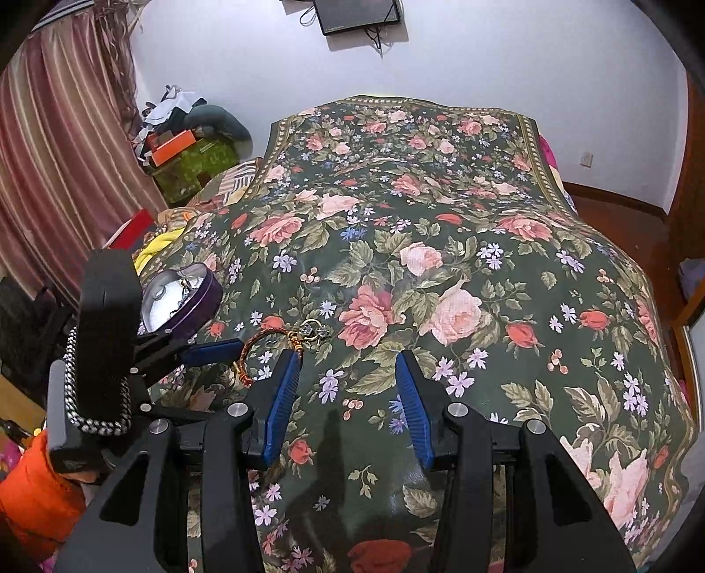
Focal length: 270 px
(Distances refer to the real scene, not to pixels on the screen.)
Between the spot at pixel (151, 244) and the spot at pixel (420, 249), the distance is 0.584 m.
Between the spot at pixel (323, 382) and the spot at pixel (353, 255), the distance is 0.113 m.
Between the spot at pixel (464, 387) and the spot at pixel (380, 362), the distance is 0.061 m.
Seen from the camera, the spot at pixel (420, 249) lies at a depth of 0.216 m.
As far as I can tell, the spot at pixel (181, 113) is 1.129 m from the camera.
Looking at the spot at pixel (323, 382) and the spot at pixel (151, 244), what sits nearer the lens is the spot at pixel (323, 382).
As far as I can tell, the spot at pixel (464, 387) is 0.122 m from the camera.
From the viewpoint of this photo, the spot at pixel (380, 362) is 0.171 m away.
